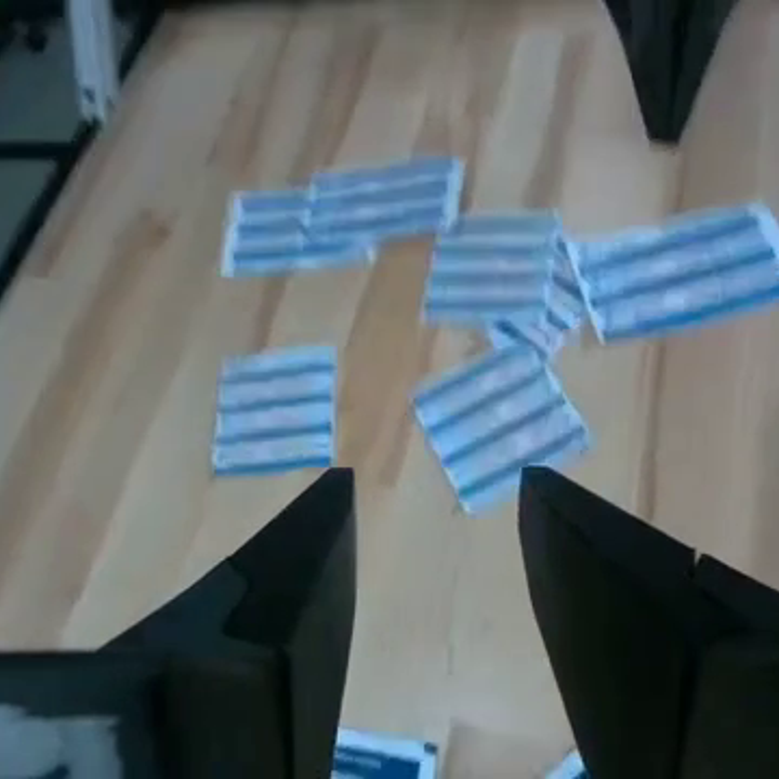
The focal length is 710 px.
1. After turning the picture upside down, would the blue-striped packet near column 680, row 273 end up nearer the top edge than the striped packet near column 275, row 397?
no
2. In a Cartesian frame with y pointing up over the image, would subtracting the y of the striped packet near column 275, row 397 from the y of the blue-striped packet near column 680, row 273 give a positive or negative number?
positive
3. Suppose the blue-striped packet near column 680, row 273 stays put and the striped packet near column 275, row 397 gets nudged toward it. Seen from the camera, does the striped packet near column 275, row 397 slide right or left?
right
